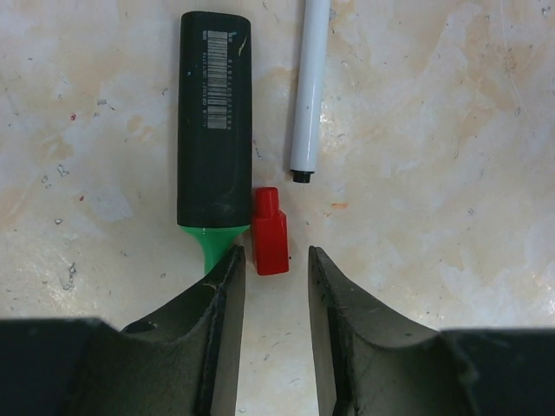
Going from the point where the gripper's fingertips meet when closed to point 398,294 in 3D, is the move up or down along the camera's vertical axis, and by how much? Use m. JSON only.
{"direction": "down", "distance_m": 0.022}

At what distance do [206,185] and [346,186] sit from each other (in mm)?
62

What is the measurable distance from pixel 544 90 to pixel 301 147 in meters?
0.12

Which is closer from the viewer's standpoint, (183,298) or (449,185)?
(183,298)

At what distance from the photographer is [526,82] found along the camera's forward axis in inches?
6.66

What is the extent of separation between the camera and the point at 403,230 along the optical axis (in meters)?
0.17

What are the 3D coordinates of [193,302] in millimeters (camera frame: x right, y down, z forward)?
(-20, 23, 89)

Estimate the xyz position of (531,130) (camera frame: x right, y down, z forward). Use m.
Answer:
(0.120, -0.037, 0.175)

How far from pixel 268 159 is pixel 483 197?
0.11m

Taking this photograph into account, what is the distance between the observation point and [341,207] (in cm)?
16.2

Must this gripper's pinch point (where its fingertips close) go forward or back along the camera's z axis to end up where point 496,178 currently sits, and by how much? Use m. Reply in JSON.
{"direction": "forward", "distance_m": 0.027}

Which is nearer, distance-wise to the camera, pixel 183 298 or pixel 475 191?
pixel 183 298

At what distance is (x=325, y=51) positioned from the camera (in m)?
0.14

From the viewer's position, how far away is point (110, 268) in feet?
0.48

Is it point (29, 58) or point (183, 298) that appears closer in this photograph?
point (183, 298)

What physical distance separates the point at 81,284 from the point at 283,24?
0.13 m

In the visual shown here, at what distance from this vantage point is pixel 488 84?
16.5 centimetres

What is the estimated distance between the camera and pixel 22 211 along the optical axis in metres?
0.13

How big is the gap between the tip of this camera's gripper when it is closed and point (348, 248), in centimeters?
3.6

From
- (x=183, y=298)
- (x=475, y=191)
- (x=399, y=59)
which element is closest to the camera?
(x=183, y=298)

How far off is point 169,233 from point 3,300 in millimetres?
66

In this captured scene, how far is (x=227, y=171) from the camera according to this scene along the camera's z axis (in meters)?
0.13

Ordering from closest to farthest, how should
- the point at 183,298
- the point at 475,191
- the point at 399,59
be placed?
the point at 183,298 → the point at 399,59 → the point at 475,191

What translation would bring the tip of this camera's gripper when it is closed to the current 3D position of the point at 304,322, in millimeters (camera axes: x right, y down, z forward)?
(13, 33, 21)

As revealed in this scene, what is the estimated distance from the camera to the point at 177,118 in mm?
139

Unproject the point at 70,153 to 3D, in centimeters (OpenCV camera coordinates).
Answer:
(-7.4, -1.9, 13.3)

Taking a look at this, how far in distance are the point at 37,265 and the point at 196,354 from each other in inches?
4.35
